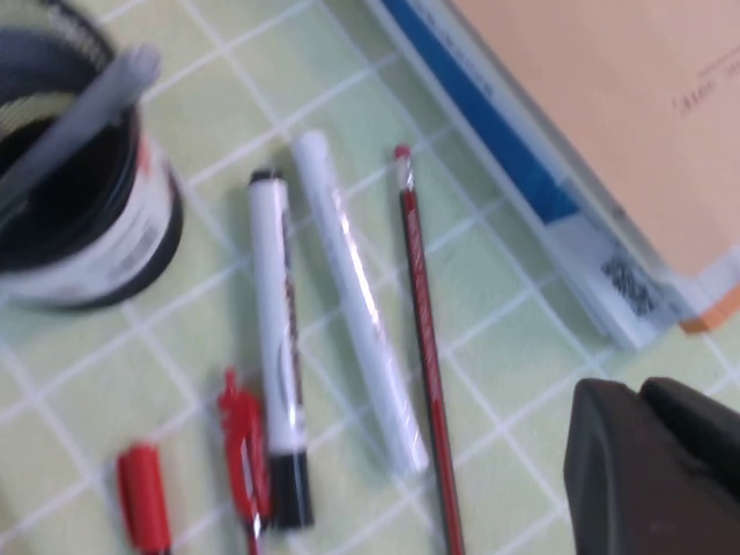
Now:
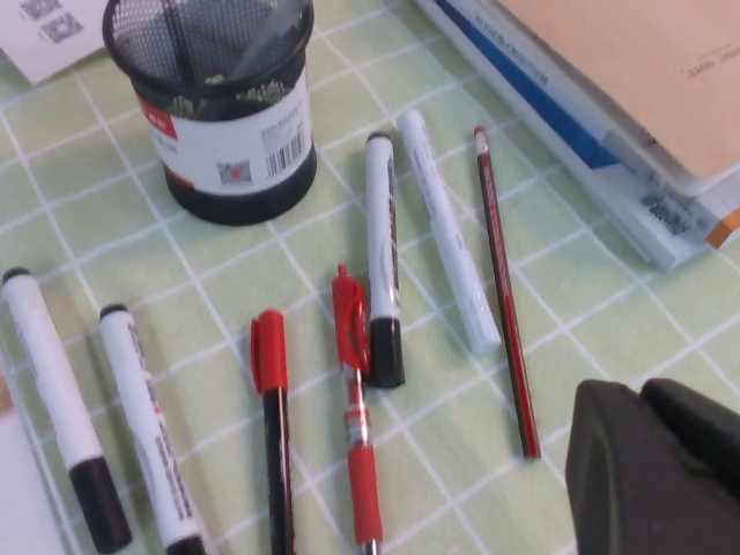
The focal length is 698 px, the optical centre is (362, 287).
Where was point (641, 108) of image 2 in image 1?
[612, 159]
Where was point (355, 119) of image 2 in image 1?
[236, 131]
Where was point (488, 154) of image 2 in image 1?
[413, 190]
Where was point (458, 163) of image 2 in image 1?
[374, 198]
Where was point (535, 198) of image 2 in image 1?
[472, 248]
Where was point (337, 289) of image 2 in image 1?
[224, 411]
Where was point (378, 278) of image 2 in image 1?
[276, 397]
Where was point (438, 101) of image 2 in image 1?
[348, 97]
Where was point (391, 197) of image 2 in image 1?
[287, 272]
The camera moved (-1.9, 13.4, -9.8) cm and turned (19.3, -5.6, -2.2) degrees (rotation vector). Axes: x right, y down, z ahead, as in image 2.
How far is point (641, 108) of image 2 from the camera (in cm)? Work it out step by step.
In image 1: (612, 159)
Lens distortion: small
With the camera's turn undone = (612, 159) rotated by (-19.3, 5.6, 2.2) degrees = (692, 408)
Shift in y = 408 − 108 = 300 px
Pixels from centre = 408 − 287 = 121 px
Depth = (focal length × move down − pixels from centre × move ahead) / shift = (698 × 13.4 − 121 × (-9.8)) / 300 = (9353.2 − (-1185.8)) / 300 = 10539 / 300 = 35.1 cm
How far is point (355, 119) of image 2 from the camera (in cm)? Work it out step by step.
In image 1: (236, 131)
Lens distortion: small
With the camera's turn undone = (236, 131) rotated by (-19.3, 5.6, 2.2) degrees = (309, 366)
Shift in y = 366 − 119 = 247 px
Pixels from centre = 366 − 287 = 79 px
Depth = (focal length × move down − pixels from centre × move ahead) / shift = (698 × 13.4 − 79 × (-9.8)) / 247 = (9353.2 − (-774.2)) / 247 = 10127.4 / 247 = 41.0 cm
